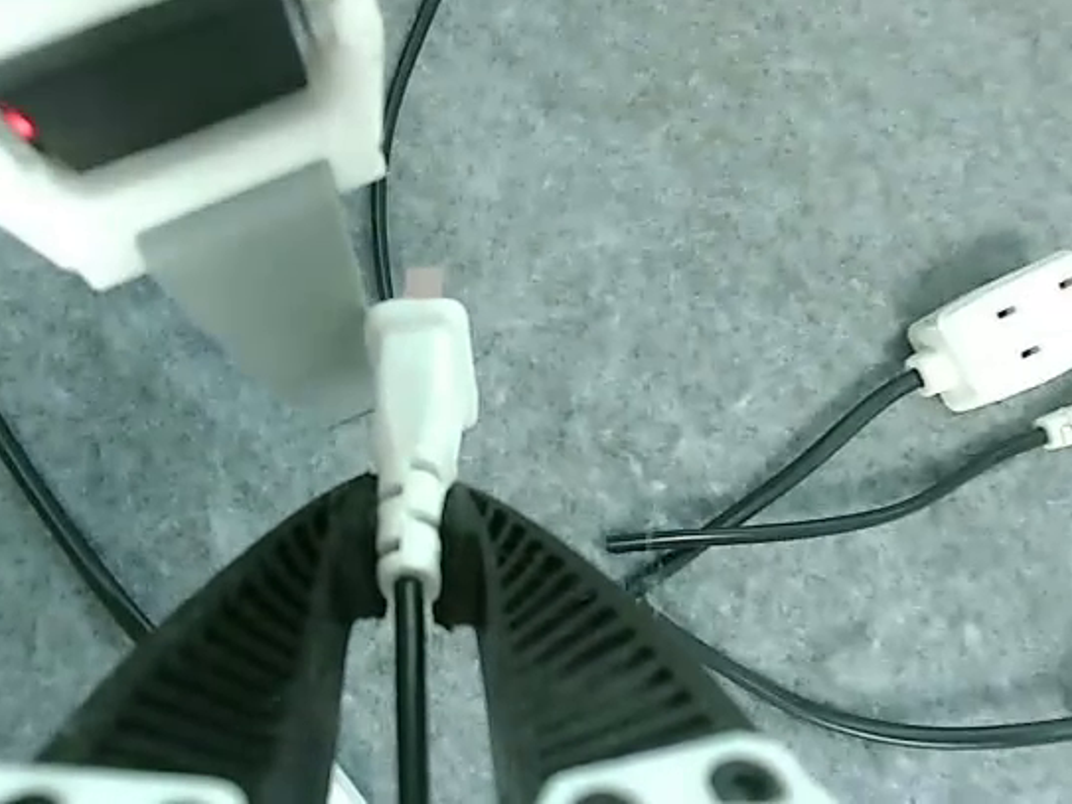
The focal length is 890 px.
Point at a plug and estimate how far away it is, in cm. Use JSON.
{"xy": [1017, 330], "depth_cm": 23.8}
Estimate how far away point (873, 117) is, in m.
0.27
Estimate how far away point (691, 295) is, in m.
0.25
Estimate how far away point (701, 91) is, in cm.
26.5
